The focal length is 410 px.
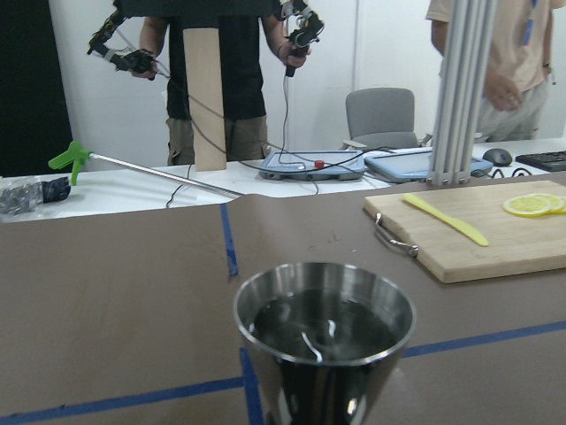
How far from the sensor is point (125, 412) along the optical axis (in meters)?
0.288

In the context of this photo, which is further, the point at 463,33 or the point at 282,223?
the point at 463,33

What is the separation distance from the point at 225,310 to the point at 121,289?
12.4 centimetres

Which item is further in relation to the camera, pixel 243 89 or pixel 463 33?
pixel 243 89

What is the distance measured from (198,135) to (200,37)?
26.6 centimetres

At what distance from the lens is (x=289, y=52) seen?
1.366 meters

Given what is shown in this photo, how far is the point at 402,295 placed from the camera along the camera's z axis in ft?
0.688

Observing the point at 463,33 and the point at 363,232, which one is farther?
the point at 463,33

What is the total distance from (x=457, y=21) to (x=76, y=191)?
96.9cm

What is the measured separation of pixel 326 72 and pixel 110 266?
7.565ft

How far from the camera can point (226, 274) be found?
45.9 centimetres

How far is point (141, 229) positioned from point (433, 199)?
42.7 centimetres

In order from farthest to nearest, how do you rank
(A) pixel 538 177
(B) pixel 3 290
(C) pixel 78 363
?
(A) pixel 538 177, (B) pixel 3 290, (C) pixel 78 363

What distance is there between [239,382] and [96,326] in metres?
0.157

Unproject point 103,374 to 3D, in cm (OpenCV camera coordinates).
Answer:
(-14.1, 12.5, 32.2)

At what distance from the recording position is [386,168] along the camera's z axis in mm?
1120

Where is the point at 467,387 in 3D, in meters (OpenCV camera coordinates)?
(0.134, 0.125, 0.298)

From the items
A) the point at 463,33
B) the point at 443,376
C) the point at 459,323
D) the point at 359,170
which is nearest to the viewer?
the point at 443,376

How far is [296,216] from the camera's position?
2.012ft

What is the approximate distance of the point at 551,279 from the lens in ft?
1.411

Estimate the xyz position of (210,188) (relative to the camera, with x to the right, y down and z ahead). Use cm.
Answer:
(-17.0, -6.3, 96.6)

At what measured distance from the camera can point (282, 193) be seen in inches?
40.94

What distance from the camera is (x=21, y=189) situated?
3.036 ft
